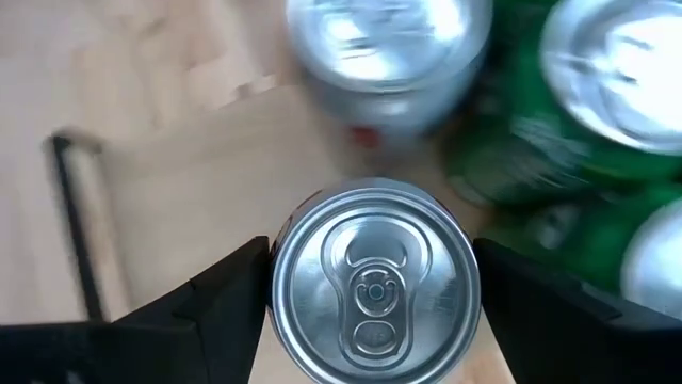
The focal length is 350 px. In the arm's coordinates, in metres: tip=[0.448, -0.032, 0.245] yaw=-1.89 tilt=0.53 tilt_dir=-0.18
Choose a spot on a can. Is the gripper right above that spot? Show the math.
Can: pixel (372, 280)
Going straight down, the gripper lands at: (381, 250)
Gap right in the picture ≈ -0.003 m
Gap up in the picture ≈ -0.007 m
Picture right, in the arm's axes = (cos(yaw), sin(yaw)) = (cos(-1.89), sin(-1.89)) = (-0.314, -0.949)
Picture up, in the arm's axes = (-sin(yaw), cos(yaw)) = (0.949, -0.314)
Move = gap right * picture right + gap up * picture up = -0.003 * (-0.314, -0.949) + (-0.007) * (0.949, -0.314) = (-0.006, 0.005) m
Target = tip + move = (0.448, -0.032) + (-0.006, 0.005) = (0.442, -0.027) m
Length of the move = sqrt((-0.006)^2 + 0.005^2) = 0.008 m
Lined up (within 0.02 m)? 0.008 < 0.02, so yes
